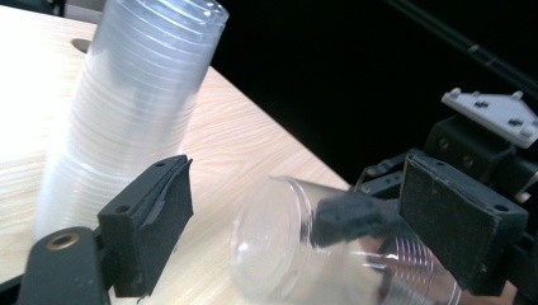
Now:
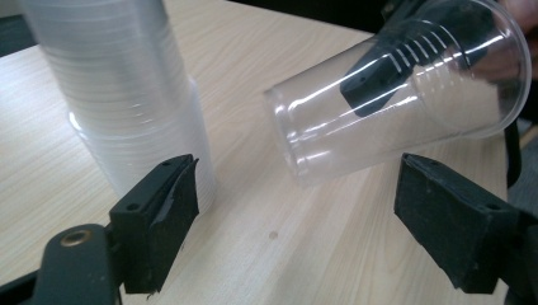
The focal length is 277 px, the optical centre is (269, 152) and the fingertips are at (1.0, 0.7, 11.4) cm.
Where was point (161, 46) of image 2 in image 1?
[183, 107]
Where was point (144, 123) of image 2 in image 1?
[120, 168]
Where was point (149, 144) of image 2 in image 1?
[113, 184]
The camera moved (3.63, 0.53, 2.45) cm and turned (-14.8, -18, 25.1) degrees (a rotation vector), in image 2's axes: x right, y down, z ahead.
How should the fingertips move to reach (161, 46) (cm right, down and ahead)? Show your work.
Same point in image 1: (183, 107)
Lens distortion: small
Without the rotation = (183, 107) rotated by (14.8, 18, -25.1) degrees = (242, 59)
Disparity in x = 242 - 161 = 81 px
Pixels from centre = 242 - 269 = -27 px
Depth = (focal length * move right - pixels from centre * move ahead) / disparity = (277 * 3.63 - (-27) * 2.45) / 81 = (1005.51 - (-66.15)) / 81 = 1071.66 / 81 = 13.2 cm
Right of the camera = (x - centre x) * depth / focal length = (161 - 269) * 13.2 / 277 = -5.1 cm
Down from the camera = (y - centre y) * depth / focal length = (46 - 152) * 13.2 / 277 = -5.1 cm
Offset = (right, down, depth) - fingertips = (-5.1, -5.1, 13.2) - (1.0, 0.7, 11.4) = (-6.1, -5.8, 1.8) cm
Between the fingers? no
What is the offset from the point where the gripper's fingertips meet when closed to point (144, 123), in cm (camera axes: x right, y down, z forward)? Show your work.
Same point in image 1: (120, 168)
Lens distortion: small
Without the rotation = (120, 168) rotated by (14.8, 18, -25.1) degrees = (221, 137)
Disparity in x = 221 - 144 = 77 px
Pixels from centre = 221 - 269 = -48 px
Depth = (focal length * move right - pixels from centre * move ahead) / disparity = (277 * 3.63 - (-48) * 2.45) / 77 = (1005.51 - (-117.6)) / 77 = 1123.11 / 77 = 14.6 cm
Right of the camera = (x - centre x) * depth / focal length = (144 - 269) * 14.6 / 277 = -6.6 cm
Down from the camera = (y - centre y) * depth / focal length = (123 - 152) * 14.6 / 277 = -1.5 cm
Offset = (right, down, depth) - fingertips = (-6.6, -1.5, 14.6) - (1.0, 0.7, 11.4) = (-7.6, -2.2, 3.2) cm
Between the fingers? no
